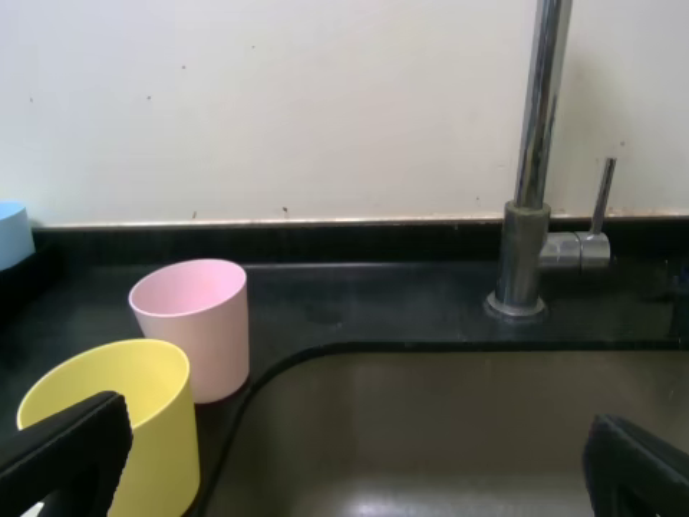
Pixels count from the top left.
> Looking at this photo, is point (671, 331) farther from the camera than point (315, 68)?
No
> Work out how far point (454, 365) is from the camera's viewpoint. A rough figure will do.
Around 0.37 m
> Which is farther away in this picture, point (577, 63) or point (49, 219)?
Point (49, 219)
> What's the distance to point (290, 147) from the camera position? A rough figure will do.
Around 0.47 m
